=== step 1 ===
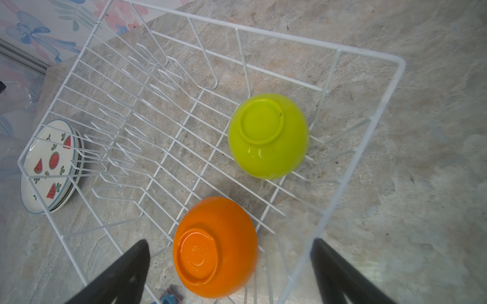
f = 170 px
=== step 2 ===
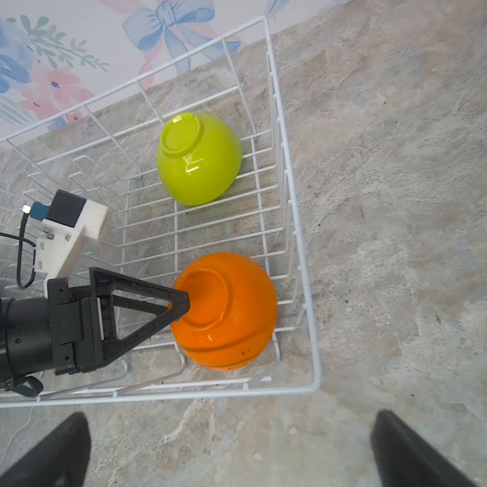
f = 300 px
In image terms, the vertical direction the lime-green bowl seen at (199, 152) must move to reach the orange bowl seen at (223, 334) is down.
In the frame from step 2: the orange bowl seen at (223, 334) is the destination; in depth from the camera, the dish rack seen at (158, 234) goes closer
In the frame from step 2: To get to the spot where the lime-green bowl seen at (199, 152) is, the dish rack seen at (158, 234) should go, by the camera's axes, 66 millimetres to the right, 78 millimetres up and 85 millimetres back.
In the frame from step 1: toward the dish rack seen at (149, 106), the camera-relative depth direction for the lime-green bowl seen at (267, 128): farther
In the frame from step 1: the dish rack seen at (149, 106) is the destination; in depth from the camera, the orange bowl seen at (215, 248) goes farther
